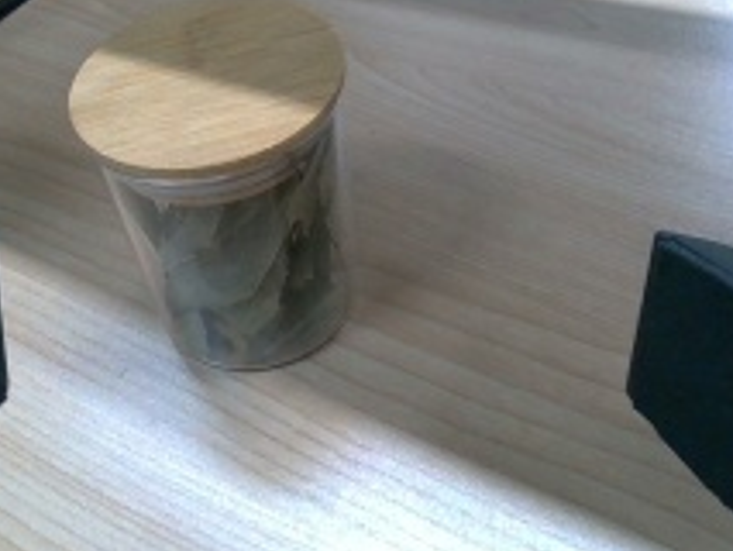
Looking through the camera, the spot at pixel [469, 1] is about 0.33 m away.
Looking through the camera, the standing bay-leaf jar near [225, 215] is about 0.17 m away.
Looking through the camera, the spot at pixel [524, 1] is about 0.33 m away.
